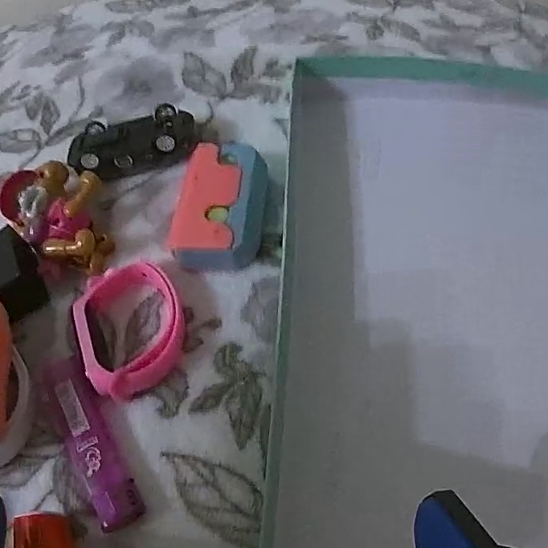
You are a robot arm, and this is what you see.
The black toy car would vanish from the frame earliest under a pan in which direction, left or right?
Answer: right
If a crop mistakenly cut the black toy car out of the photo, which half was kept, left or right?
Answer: right
